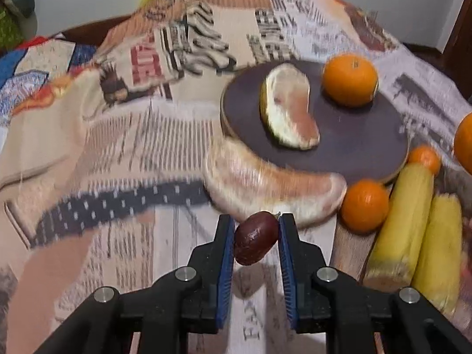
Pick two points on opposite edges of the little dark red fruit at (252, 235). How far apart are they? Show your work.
Actual span ≈ 1.8 cm
Endpoints: (239, 223), (269, 251)
Span in the image = √((269 − 239)² + (251 − 223)²) = 41 px
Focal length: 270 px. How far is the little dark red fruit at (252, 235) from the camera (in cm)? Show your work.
Distance from the camera = focal length × actual span / span in the image = 270 × 1.8 / 41 = 11.9 cm
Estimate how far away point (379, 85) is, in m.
0.332
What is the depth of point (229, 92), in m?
0.262
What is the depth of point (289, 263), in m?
0.091
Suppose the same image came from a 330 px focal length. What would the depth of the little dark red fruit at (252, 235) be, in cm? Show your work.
Distance from the camera = focal length × actual span / span in the image = 330 × 1.8 / 41 = 14.5 cm
